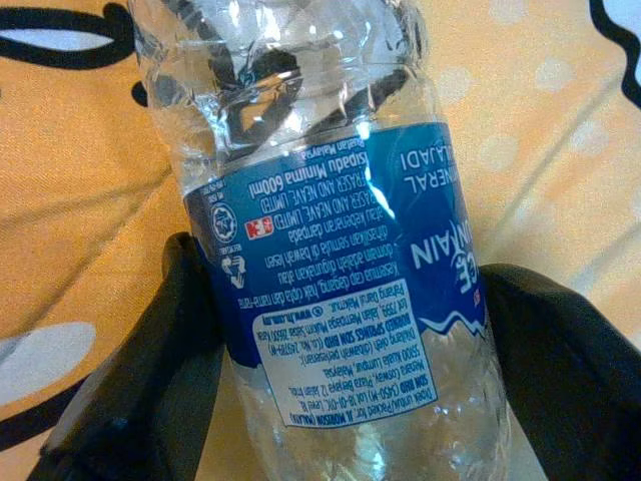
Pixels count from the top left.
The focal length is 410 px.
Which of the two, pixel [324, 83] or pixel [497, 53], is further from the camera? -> pixel [497, 53]
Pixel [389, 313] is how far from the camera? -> 2.8 in
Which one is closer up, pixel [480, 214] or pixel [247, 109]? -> pixel [247, 109]
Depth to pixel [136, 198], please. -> 4.1 in
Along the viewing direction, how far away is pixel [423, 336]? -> 2.8 in
